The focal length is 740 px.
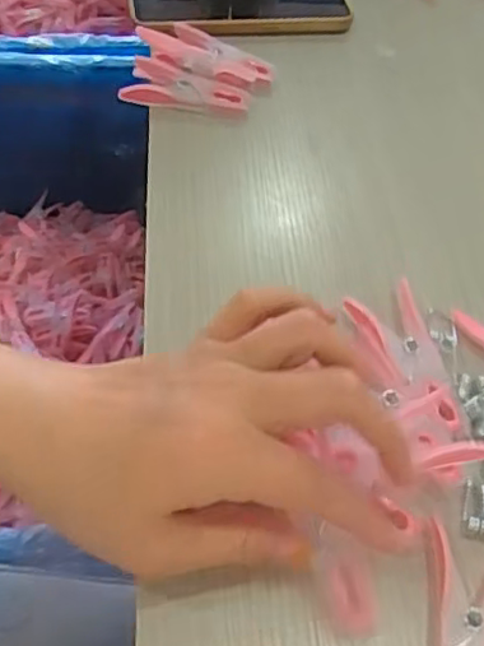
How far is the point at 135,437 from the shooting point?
259mm

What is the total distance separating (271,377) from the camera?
273mm

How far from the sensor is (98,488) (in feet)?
0.86

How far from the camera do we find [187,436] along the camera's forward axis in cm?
25.6

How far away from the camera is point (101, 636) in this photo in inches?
18.33

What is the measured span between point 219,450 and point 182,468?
14 mm

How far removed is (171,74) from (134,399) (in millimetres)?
254

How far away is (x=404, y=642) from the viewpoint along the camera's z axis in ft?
0.96

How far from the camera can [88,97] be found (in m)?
1.00

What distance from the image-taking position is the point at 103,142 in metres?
1.05

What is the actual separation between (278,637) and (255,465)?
2.92 inches

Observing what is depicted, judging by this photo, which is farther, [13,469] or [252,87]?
[252,87]

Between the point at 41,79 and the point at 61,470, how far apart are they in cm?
82.8

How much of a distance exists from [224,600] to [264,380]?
8.6 centimetres

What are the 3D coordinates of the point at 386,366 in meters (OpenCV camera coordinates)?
(0.067, 0.019, 0.354)

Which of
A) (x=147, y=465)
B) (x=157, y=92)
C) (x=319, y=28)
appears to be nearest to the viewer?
(x=147, y=465)

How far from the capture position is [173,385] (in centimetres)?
27.3

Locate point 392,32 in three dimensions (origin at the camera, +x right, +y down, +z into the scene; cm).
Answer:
(11.4, -21.9, 53.7)

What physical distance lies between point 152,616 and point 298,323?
0.12 meters

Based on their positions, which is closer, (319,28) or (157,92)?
(157,92)

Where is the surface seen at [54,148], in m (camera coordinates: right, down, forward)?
(-0.275, -0.254, 1.051)

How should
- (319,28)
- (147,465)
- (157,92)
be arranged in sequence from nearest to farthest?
(147,465), (157,92), (319,28)
